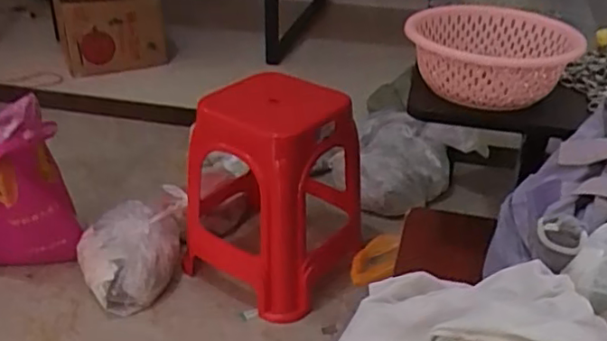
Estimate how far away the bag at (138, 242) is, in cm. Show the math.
Edge pixels: (131, 200), (131, 314)
True size ≈ 29.5 cm
Apparent size = 314 - 200 = 114 px
Focal length ≈ 610 px
Depth = focal length · true size / apparent size = 610 · 29.5 / 114 = 157.9 cm
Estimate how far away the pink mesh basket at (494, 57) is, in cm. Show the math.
Edge pixels: (404, 26), (585, 52)
True size ≈ 25.5 cm
Apparent size = √((585 - 404)² + (52 - 26)²) = 183 px
Depth = focal length · true size / apparent size = 610 · 25.5 / 183 = 85.0 cm
